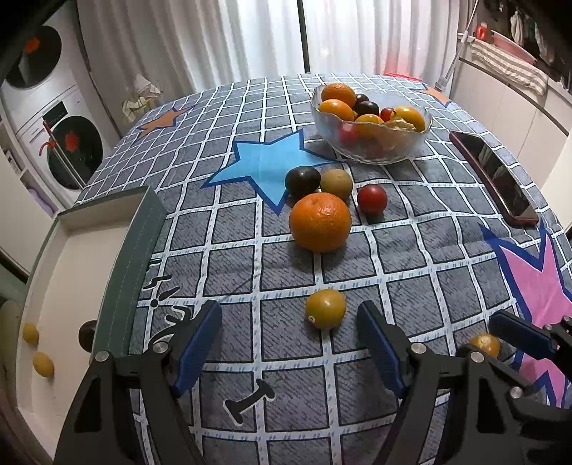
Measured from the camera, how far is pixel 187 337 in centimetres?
8.0

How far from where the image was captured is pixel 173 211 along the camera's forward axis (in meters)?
0.185

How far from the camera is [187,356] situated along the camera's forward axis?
0.071 meters

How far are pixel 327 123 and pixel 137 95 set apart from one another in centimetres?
149.5

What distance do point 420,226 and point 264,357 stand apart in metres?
0.142

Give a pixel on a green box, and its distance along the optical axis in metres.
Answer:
(132, 250), 0.135 metres

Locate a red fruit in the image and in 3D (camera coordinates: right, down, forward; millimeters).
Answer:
(372,199), at (60, -33, 148)

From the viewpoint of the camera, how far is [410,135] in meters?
0.151

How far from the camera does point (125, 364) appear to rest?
0.060 meters

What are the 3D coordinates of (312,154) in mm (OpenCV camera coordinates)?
(25, -91, 208)

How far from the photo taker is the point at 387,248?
0.462 ft

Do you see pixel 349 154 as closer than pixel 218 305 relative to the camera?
No

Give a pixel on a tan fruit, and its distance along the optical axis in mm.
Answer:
(336, 183), 155 mm

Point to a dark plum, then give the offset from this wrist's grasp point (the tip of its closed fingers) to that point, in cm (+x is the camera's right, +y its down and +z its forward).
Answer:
(302, 180), offset (1.1, -8.4, 3.1)

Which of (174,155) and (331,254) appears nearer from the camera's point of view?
(331,254)

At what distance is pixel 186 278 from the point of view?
0.144 meters

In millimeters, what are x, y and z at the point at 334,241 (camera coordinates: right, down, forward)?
(27, -2, 130)

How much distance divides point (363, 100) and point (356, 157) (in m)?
0.081

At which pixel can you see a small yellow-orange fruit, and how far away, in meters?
(325, 308), 0.108 meters

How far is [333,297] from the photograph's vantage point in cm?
11.1

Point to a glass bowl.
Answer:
(372,150)

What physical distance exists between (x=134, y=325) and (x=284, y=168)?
185 millimetres

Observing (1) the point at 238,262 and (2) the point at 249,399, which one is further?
(1) the point at 238,262
